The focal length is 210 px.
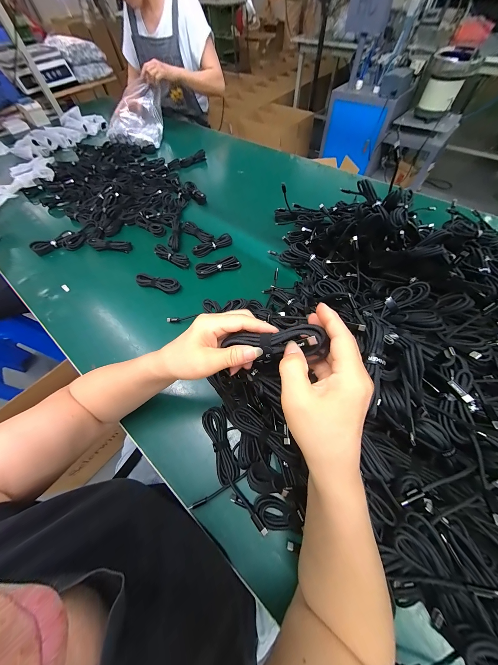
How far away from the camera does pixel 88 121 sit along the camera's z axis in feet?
3.350

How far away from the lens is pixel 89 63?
118.1cm

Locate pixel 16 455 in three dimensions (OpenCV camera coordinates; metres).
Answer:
(-0.230, 0.122, 0.207)

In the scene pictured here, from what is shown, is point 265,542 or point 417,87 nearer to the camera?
point 265,542

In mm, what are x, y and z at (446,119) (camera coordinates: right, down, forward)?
(1351, -1453, 1429)

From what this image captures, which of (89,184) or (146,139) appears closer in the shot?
(89,184)

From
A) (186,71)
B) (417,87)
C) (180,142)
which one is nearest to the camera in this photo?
(186,71)

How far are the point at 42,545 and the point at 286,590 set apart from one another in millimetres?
258

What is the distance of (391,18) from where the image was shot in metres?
1.432

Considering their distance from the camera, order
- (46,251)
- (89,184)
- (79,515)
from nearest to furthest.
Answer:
(79,515) < (46,251) < (89,184)

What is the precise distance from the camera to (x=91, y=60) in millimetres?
1179

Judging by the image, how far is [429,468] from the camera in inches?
10.00

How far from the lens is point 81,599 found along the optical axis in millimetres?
170

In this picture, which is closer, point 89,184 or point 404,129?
point 89,184

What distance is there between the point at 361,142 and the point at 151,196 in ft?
6.251

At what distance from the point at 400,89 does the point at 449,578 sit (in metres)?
2.393

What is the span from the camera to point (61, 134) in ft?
3.110

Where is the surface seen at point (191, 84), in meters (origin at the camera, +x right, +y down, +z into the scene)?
(-0.256, -1.105, 0.933)

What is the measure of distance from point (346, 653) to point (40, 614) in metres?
0.254

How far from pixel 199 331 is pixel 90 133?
4.671ft

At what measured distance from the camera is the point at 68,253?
603 millimetres

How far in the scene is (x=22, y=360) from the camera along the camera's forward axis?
120.4 centimetres

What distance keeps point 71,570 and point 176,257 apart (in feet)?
1.765
